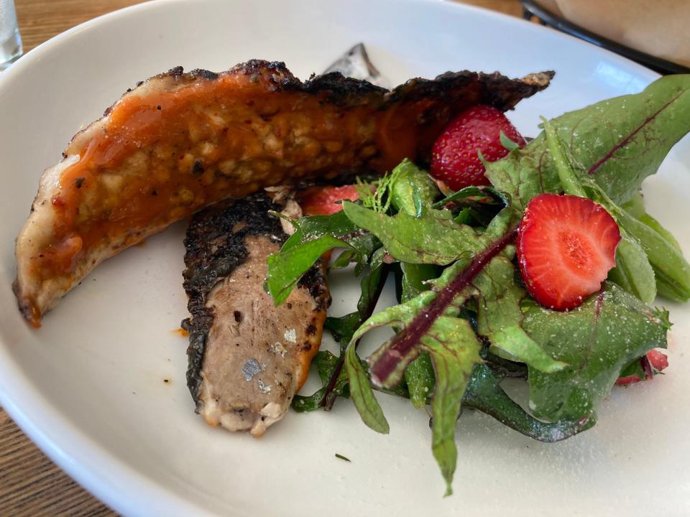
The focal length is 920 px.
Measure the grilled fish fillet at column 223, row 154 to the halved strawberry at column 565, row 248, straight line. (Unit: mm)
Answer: approximately 98 millimetres
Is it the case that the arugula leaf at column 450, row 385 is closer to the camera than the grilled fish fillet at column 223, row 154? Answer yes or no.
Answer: yes
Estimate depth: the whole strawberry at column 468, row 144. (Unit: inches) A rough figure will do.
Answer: approximately 11 inches
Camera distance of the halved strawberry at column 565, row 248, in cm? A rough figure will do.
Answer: approximately 24 centimetres
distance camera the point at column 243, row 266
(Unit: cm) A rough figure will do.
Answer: approximately 25 centimetres
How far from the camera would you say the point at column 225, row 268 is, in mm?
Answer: approximately 252 millimetres
